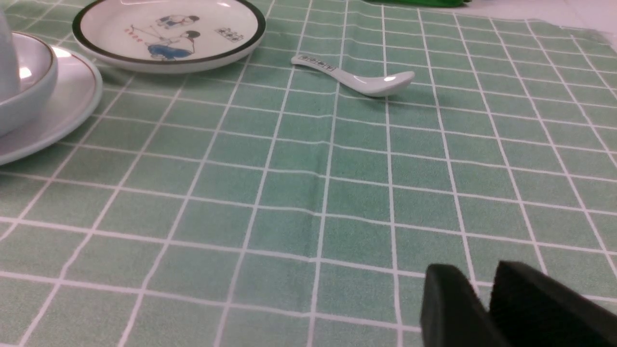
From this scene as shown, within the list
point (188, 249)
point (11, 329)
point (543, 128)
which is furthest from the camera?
point (543, 128)

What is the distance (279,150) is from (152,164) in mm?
96

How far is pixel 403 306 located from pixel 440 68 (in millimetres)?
306

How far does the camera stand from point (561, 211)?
32.6cm

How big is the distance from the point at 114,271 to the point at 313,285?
0.379 feet

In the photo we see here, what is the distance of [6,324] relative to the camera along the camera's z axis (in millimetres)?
227

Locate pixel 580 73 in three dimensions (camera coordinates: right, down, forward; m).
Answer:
(0.295, -0.122, 0.494)

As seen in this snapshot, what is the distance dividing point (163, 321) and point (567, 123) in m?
0.387

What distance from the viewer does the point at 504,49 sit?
52.3cm

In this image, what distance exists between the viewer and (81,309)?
23.7 centimetres

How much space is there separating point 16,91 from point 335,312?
28.1cm

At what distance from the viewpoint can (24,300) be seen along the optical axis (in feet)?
0.778

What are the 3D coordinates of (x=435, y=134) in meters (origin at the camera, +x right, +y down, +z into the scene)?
(0.104, -0.041, 0.384)

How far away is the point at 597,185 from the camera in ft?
1.153

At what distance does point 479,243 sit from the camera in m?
0.296

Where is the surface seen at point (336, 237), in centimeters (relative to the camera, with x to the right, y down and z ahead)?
(1.3, 3.7, 28.9)

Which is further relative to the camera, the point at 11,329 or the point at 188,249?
the point at 188,249

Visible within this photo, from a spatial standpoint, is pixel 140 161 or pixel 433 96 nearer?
pixel 140 161

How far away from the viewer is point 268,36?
49.5cm

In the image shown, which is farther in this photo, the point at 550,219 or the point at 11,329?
the point at 550,219

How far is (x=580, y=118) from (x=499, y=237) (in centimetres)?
20.4

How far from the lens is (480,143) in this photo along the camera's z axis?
1.247 feet

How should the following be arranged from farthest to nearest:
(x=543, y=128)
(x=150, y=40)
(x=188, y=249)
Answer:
(x=150, y=40)
(x=543, y=128)
(x=188, y=249)
